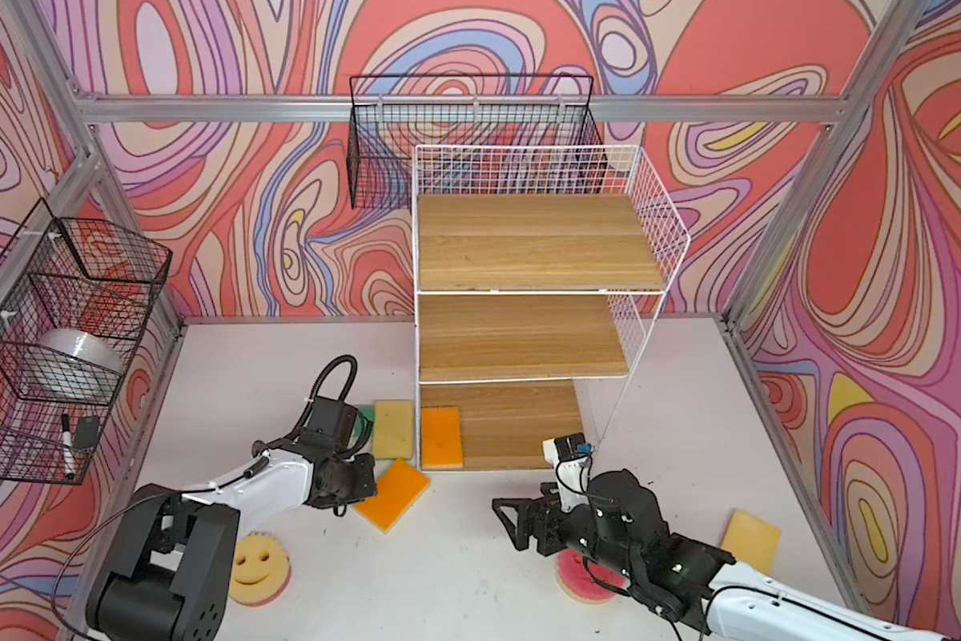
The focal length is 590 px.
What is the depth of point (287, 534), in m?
0.935
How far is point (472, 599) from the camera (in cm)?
86.6
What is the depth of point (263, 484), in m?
0.581
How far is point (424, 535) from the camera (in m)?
0.938
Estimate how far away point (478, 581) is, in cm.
88.3
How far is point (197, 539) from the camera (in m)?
0.475
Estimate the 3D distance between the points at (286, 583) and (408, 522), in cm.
20.4
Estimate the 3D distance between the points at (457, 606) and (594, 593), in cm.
19.8
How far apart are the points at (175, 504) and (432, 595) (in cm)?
47.8
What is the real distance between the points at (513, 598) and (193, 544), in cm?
53.6
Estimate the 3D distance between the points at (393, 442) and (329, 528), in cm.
18.1
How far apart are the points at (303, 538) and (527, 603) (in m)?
0.359
